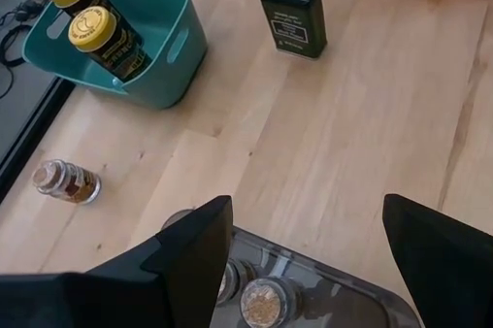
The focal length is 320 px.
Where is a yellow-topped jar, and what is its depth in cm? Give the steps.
Position in the image: (102, 38)
Opposite edges: (96, 60), (124, 25)
Span in pixels = √((124 − 96)² + (60 − 25)²) = 45 px
Real span ≈ 4.8 cm
Depth = focal length × real span ÷ span in pixels = 320 × 4.8 ÷ 45 = 34.1 cm
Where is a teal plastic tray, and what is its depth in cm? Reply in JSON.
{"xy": [151, 1], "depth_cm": 40.1}
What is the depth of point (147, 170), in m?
0.37
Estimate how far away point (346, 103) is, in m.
0.34
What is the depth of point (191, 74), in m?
0.39
